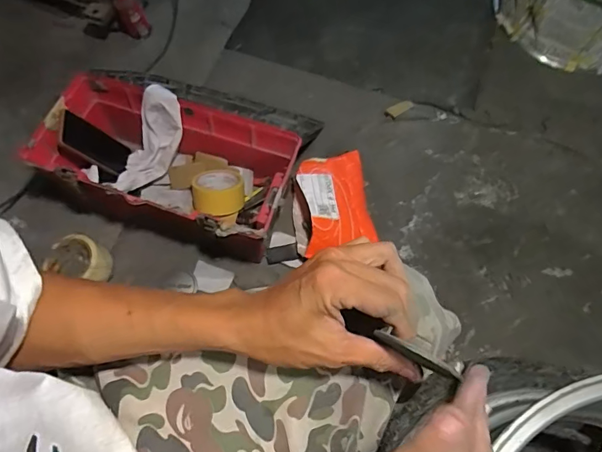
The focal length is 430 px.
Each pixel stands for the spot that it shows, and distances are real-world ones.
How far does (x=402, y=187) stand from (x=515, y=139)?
297mm

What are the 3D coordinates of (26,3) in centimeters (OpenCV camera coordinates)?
(-71.5, -57.8, 112.7)

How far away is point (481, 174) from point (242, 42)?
0.634 meters

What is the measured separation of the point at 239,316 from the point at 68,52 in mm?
1123

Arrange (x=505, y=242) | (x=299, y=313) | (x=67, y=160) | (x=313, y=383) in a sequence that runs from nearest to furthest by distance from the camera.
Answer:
(x=299, y=313) < (x=313, y=383) < (x=67, y=160) < (x=505, y=242)

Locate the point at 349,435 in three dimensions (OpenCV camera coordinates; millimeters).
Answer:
(39, 169, 350)

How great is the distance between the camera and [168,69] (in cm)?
106.0

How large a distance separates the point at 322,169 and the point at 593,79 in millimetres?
684

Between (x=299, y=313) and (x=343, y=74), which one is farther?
(x=343, y=74)

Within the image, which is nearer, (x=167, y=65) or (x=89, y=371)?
(x=89, y=371)

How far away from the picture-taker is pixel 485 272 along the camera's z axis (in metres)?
0.814

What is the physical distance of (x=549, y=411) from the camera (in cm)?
38.9

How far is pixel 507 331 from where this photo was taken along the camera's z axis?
77.9 centimetres

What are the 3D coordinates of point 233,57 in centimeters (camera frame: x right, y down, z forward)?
(-16.6, -41.5, 106.5)

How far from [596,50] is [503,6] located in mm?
239

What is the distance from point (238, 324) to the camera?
30.9 centimetres

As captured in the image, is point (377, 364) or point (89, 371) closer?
point (377, 364)

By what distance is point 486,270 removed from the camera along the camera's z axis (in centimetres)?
81.4

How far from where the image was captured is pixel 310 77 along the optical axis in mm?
1011

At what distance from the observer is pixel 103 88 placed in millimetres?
798

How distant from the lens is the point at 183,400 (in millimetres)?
353

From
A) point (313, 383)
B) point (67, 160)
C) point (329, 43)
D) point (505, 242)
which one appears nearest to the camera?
point (313, 383)

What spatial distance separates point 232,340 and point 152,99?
59.1 cm
